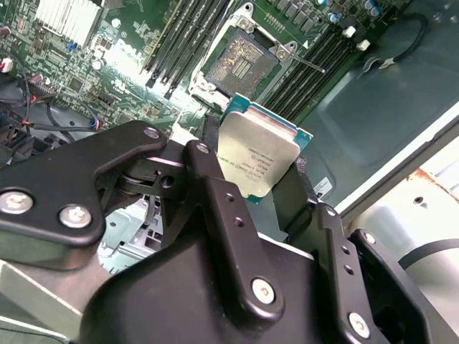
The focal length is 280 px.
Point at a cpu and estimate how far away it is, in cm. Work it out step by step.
Location: (259, 160)
Opposite edges: (218, 131), (286, 170)
Span in the image = sqrt((286 - 218)^2 + (170 - 131)^2) = 78 px
True span ≈ 4.2 cm
Distance = focal length * true span / span in the image = 280 * 4.2 / 78 = 15.1 cm
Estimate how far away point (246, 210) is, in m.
0.084
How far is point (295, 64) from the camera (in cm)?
28.7
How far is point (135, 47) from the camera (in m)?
0.276
